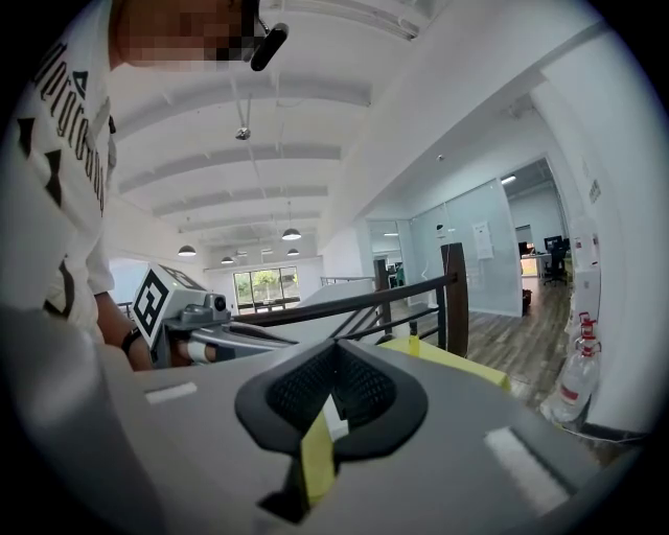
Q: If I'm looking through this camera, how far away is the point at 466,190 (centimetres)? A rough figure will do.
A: 243cm
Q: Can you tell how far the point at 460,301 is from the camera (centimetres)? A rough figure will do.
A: 118cm
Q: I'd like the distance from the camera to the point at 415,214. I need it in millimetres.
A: 3928mm
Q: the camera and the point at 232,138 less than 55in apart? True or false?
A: False
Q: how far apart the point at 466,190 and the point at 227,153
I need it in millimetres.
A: 4916mm
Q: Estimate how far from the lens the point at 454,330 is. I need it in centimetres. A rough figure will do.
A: 119cm
